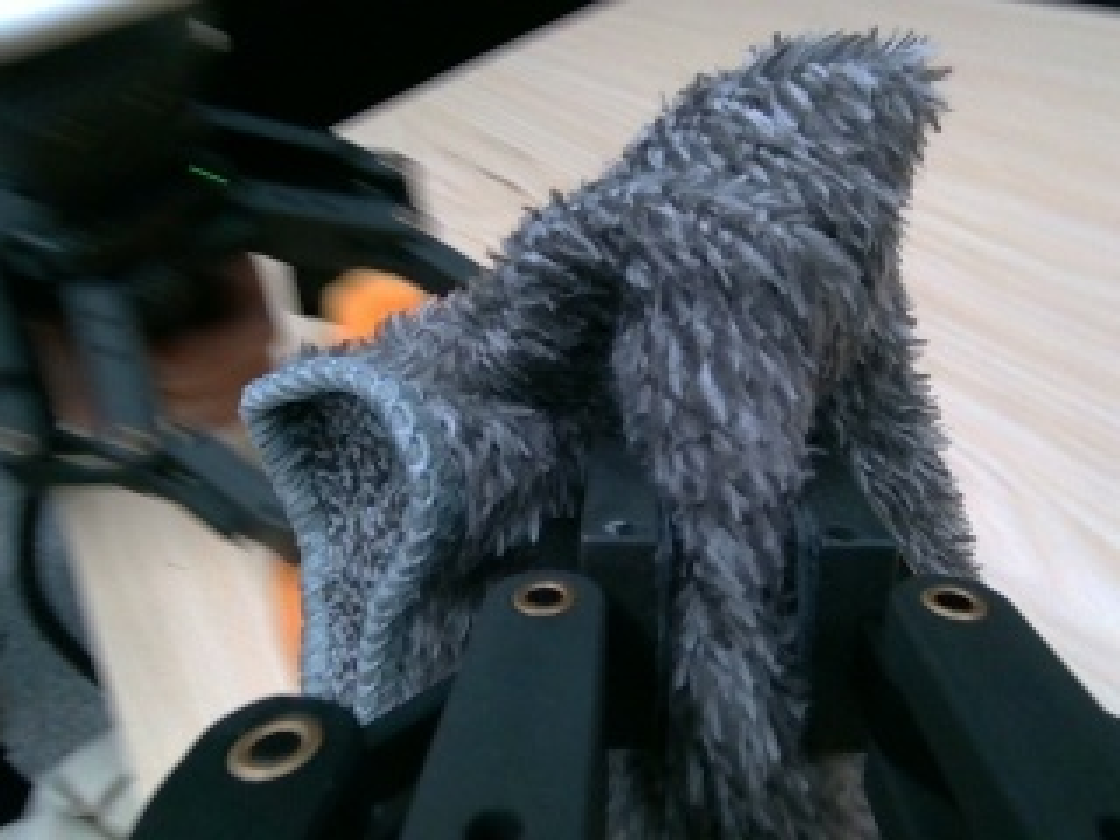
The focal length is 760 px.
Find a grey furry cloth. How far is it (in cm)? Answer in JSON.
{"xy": [684, 316], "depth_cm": 7.9}
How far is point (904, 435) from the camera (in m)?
0.097
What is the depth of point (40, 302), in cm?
18.0
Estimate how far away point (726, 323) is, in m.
0.079
